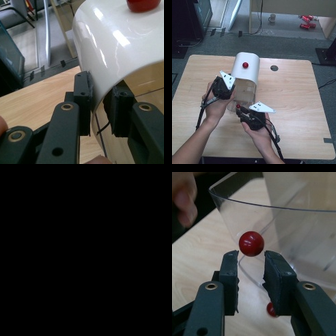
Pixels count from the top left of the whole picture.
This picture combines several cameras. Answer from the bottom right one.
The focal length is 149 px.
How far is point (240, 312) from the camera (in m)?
0.216
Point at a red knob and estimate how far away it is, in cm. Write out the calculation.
Location: (251, 243)
Edge pixels: (251, 231), (251, 256)
Apparent size = 256 − 231 = 25 px
Actual size ≈ 1.7 cm
Distance from the camera = focal length × actual size / apparent size = 149 × 1.7 / 25 = 10.1 cm
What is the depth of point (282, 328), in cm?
18.2
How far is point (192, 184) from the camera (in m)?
0.113
